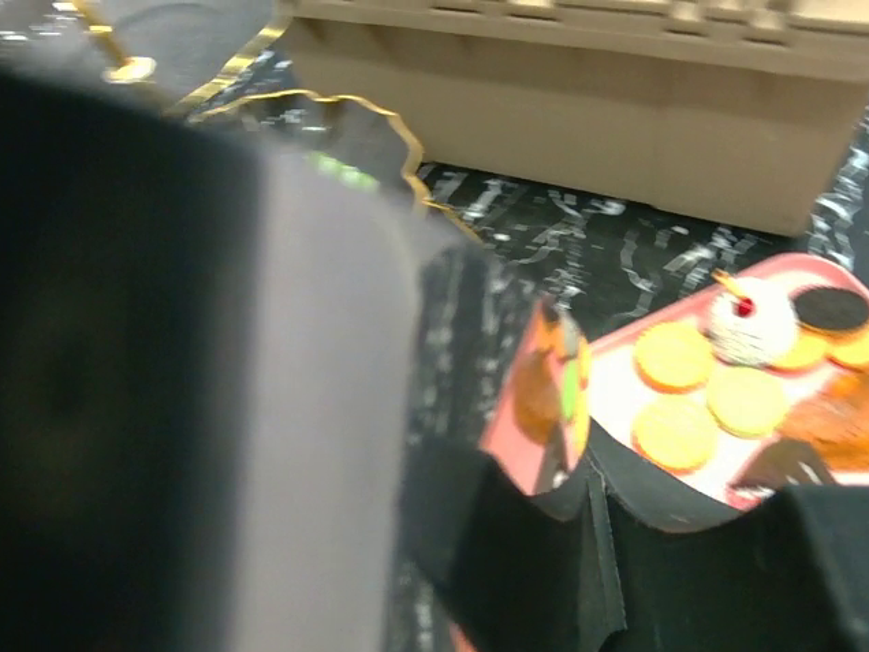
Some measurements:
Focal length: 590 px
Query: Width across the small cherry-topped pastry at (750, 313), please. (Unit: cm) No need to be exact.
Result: I'd say 5 centimetres.
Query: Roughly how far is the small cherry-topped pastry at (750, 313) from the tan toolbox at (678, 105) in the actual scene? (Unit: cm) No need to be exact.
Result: I get 13 centimetres.
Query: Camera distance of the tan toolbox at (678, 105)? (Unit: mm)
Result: It's about 360 millimetres away.
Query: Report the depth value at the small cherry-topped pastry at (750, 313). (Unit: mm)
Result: It's 360 millimetres away.
